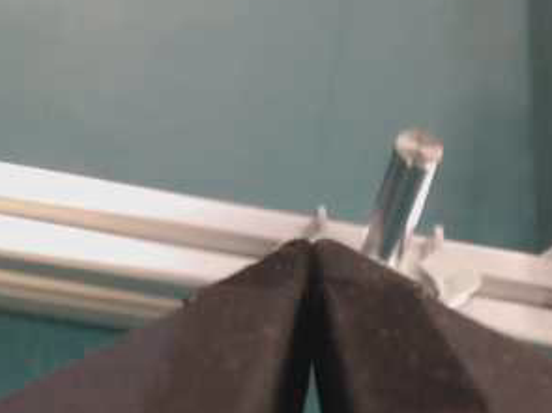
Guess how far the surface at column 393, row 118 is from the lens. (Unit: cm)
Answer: Roughly 41.0 cm.
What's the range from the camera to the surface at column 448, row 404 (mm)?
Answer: I'd say 88 mm.
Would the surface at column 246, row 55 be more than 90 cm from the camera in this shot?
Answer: No.
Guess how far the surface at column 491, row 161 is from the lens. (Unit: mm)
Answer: I'd estimate 404 mm.
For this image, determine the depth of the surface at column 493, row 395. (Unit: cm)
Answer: Approximately 8.9 cm.
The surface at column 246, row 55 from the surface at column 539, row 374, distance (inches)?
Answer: Best guess: 13.1 in.
